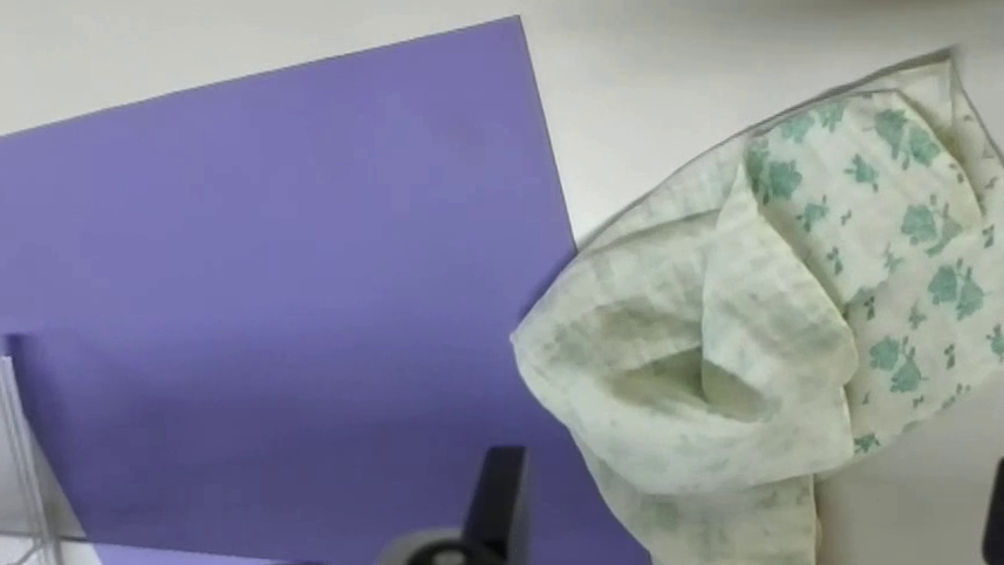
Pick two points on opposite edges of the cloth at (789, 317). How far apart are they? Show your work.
True size ≈ 22.5 cm
Edges: (638, 540), (955, 75)
Apparent size = √((955 - 638)² + (540 - 75)²) = 563 px
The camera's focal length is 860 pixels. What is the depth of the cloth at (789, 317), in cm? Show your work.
Distance = focal length · true size / apparent size = 860 · 22.5 / 563 = 34.4 cm
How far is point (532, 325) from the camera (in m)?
0.34
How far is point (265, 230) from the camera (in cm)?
35.3
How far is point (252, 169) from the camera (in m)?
0.34
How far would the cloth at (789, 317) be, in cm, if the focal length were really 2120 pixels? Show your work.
Distance = focal length · true size / apparent size = 2120 · 22.5 / 563 = 84.7 cm
